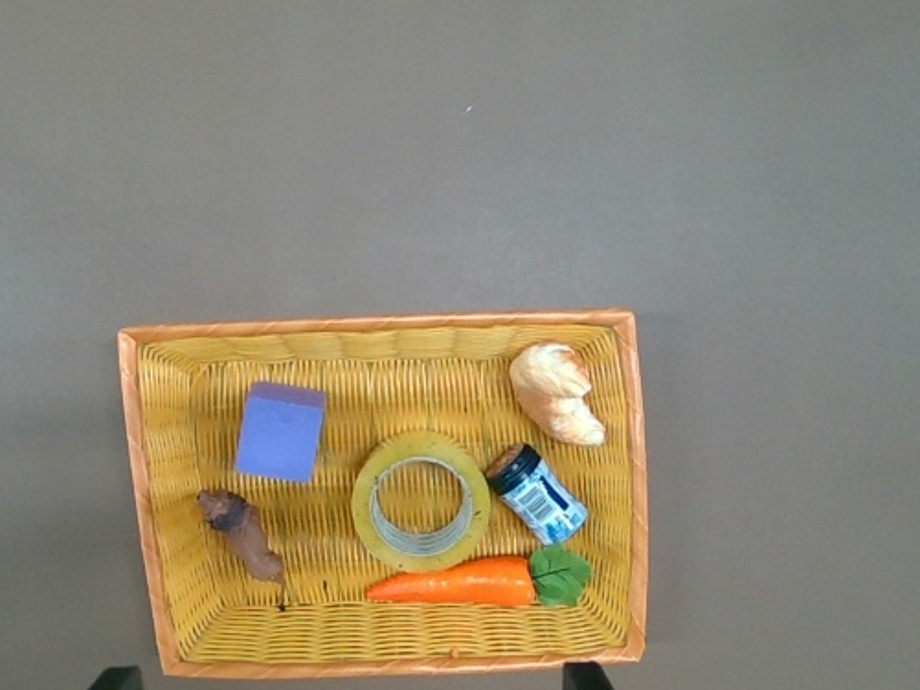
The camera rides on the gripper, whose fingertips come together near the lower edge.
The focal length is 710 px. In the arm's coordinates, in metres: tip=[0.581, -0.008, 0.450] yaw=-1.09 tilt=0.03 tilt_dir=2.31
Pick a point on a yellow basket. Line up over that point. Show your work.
Yellow basket: at (392, 377)
Spot straight below the gripper: (399, 421)
Error right in the image ~ -0.006 m
Error up in the image ~ 0.038 m
Image right, in the arm's axes = (cos(yaw), sin(yaw)) = (cos(-1.09), sin(-1.09)) = (0.462, -0.887)
Image up, in the arm's axes = (-sin(yaw), cos(yaw)) = (0.887, 0.462)
Move = error right * image right + error up * image up = -0.006 * (0.462, -0.887) + 0.038 * (0.887, 0.462) = (0.031, 0.023) m
Goal = tip + move = (0.581, -0.008) + (0.031, 0.023) = (0.612, 0.015) m
Length of the move = sqrt(0.031**2 + 0.023**2) = 0.039 m
Lined up before the move (within 0.02 m)? 0.039 >= 0.02, so no
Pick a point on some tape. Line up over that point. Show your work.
Tape: at (412, 551)
Spot straight below the gripper: (399, 421)
Error right in the image ~ 0.011 m
Error up in the image ~ -0.103 m
Image right, in the arm's axes = (cos(yaw), sin(yaw)) = (cos(-1.09), sin(-1.09)) = (0.462, -0.887)
Image up, in the arm's axes = (-sin(yaw), cos(yaw)) = (0.887, 0.462)
Move = error right * image right + error up * image up = 0.011 * (0.462, -0.887) + (-0.103) * (0.887, 0.462) = (-0.086, -0.057) m
Goal = tip + move = (0.581, -0.008) + (-0.086, -0.057) = (0.495, -0.065) m
Length of the move = sqrt((-0.086)**2 + (-0.057)**2) = 0.103 m
Lined up before the move (within 0.02 m)? 0.103 >= 0.02, so no
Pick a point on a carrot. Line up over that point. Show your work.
Carrot: at (494, 578)
Spot straight below the gripper: (399, 421)
Error right in the image ~ 0.079 m
Error up in the image ~ -0.129 m
Image right, in the arm's axes = (cos(yaw), sin(yaw)) = (cos(-1.09), sin(-1.09)) = (0.462, -0.887)
Image up, in the arm's axes = (-sin(yaw), cos(yaw)) = (0.887, 0.462)
Move = error right * image right + error up * image up = 0.079 * (0.462, -0.887) + (-0.129) * (0.887, 0.462) = (-0.078, -0.130) m
Goal = tip + move = (0.581, -0.008) + (-0.078, -0.130) = (0.503, -0.138) m
Length of the move = sqrt((-0.078)**2 + (-0.130)**2) = 0.152 m
Lined up before the move (within 0.02 m)? 0.152 >= 0.02, so no
